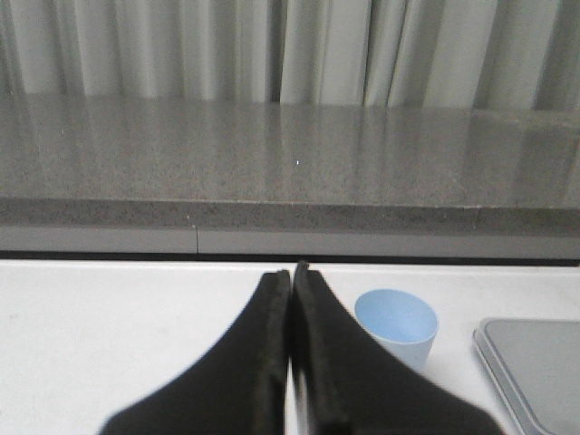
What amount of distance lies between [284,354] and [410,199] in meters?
0.532

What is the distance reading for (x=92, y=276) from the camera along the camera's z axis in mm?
571

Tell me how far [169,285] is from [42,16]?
2.817 ft

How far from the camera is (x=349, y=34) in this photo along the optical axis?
1.083 m

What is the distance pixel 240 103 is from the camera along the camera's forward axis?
1122 millimetres

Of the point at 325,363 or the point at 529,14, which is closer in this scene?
the point at 325,363

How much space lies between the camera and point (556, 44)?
113.3cm

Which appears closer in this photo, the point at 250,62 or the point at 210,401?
the point at 210,401

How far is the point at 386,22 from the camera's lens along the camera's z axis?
42.19 inches

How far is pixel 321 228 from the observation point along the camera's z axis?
590 millimetres

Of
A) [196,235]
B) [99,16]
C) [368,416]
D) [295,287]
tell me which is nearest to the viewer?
[368,416]

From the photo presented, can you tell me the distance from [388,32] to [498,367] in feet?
2.857

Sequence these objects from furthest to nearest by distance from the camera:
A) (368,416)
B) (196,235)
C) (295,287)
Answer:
(196,235) > (295,287) > (368,416)

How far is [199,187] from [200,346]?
225 millimetres

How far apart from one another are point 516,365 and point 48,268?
0.552m

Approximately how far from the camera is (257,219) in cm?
58.1

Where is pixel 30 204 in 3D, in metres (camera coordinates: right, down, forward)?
(-0.327, 0.009, 0.563)

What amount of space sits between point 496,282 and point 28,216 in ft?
2.012

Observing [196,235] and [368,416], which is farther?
[196,235]

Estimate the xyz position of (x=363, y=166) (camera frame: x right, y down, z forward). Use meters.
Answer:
(0.117, -0.050, 0.711)

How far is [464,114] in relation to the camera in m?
1.096

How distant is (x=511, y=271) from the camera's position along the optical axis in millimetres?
619

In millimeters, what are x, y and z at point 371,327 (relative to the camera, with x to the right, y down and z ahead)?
(80, 130, 446)
